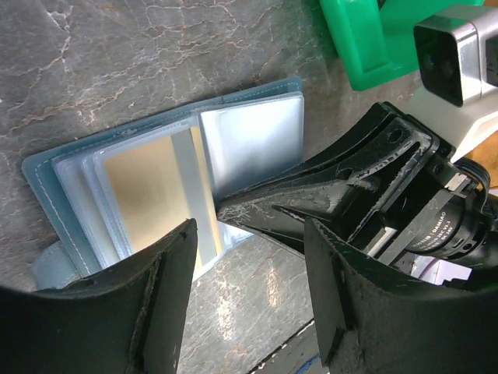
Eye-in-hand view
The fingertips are 5.3 centimeters off the table.
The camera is 15.3 centimeters above the table.
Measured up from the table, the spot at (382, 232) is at 8.9 centimeters.
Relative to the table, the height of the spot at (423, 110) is 8.2 centimeters.
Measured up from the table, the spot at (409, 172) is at 9.4 centimeters.
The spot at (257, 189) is 2.4 centimeters above the table.
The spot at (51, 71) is 0.0 centimeters above the table.
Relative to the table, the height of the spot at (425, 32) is 8.2 centimeters.
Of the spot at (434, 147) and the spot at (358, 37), the spot at (358, 37) is lower.
